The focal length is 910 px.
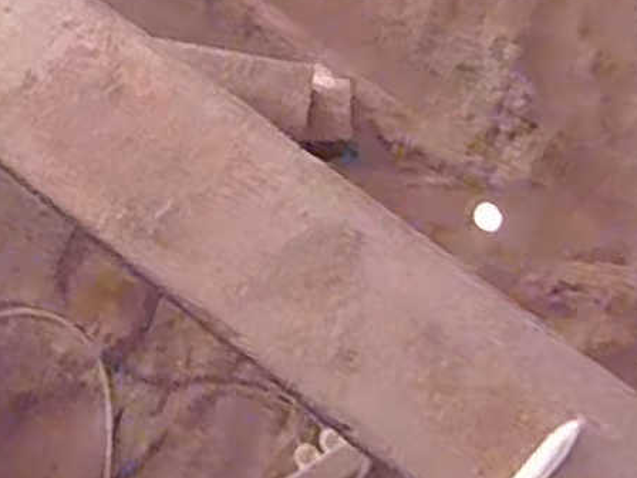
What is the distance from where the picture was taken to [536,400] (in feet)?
2.091

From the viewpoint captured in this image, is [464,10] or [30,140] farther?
[464,10]

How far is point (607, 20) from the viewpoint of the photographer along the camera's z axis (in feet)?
5.387

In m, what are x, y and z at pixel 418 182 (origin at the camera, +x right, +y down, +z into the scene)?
(0.152, -0.090, 1.443)

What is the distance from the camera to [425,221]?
4.800 ft

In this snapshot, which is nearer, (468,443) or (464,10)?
(468,443)

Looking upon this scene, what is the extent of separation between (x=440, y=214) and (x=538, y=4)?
18.48 inches

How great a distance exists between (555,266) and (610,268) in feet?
0.289

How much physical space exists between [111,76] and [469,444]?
357 mm

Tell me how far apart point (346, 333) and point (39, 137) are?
0.842 ft

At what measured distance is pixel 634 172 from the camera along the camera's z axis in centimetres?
160.8

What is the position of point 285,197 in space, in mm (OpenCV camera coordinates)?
(-25, -30, 647)

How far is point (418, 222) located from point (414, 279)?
0.812 meters

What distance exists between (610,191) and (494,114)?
245 millimetres

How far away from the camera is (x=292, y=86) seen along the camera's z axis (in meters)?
1.322

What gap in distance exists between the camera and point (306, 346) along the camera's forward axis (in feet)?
2.048

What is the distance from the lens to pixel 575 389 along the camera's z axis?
25.56 inches

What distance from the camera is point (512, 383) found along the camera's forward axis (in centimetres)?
64.1

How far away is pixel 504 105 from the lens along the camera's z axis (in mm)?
1513

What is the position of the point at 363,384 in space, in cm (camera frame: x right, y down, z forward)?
(2.8, 9.8, 63.2)
